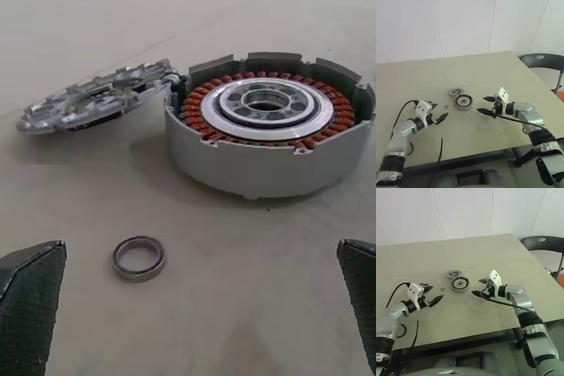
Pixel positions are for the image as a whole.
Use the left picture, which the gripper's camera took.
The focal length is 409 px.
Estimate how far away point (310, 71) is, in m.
0.211
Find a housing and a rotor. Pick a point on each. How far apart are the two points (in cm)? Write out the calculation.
Housing: pixel (268, 123), depth ~ 17.6 cm
Rotor: pixel (96, 96), depth ~ 21.7 cm
Difference in the image plane ~ 8.5 cm
Depth difference = 21.7 - 17.6 = 4.1 cm
Total distance = sqrt(difference in the image plane**2 + depth difference**2) = sqrt(8.5**2 + 4.1**2) = 9.4 cm
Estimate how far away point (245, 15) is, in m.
0.351
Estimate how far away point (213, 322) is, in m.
0.133
